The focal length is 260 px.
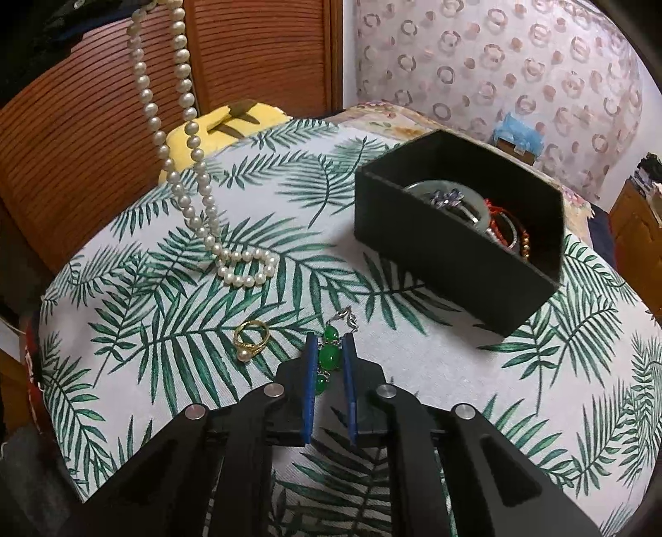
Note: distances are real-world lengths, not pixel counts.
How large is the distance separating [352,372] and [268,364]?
0.056 metres

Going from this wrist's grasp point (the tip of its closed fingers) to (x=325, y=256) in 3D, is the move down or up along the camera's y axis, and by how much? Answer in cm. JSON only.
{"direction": "up", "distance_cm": 5.2}

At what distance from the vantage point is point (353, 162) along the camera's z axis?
252mm

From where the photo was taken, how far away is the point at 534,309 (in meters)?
0.100

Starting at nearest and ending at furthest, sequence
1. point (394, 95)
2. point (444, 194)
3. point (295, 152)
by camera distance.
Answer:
point (444, 194) → point (295, 152) → point (394, 95)

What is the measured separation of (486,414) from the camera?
103mm

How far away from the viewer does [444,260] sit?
13.1cm

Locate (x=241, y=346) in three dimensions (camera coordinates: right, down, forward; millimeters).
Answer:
(-49, 38, 134)

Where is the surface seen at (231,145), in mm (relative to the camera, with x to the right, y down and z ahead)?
(-139, -189, 305)

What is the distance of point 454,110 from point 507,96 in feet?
1.502

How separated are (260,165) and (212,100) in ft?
2.185

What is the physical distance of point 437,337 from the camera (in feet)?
0.438

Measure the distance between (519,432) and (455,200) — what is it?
0.498 ft

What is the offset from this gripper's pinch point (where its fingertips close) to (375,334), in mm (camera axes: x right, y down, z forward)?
(24, -6, 8)

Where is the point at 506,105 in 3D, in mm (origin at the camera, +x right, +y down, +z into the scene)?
(1247, -1220, 1149)

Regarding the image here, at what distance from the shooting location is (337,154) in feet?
0.865

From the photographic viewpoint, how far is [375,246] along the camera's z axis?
0.170 m

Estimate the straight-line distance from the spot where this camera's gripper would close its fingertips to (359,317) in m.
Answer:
0.026

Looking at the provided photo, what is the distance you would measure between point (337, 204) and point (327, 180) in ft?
0.134

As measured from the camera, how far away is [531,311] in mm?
102

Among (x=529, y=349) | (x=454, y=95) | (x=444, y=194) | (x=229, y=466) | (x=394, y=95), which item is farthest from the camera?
(x=394, y=95)

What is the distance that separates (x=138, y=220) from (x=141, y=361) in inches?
6.72

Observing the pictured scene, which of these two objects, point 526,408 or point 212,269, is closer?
point 526,408

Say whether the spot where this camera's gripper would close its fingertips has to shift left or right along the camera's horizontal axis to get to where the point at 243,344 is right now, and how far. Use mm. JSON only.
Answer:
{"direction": "left", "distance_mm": 49}

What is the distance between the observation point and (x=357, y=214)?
160 mm

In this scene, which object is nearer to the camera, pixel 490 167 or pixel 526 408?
pixel 526 408

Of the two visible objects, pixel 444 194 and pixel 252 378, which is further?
pixel 444 194
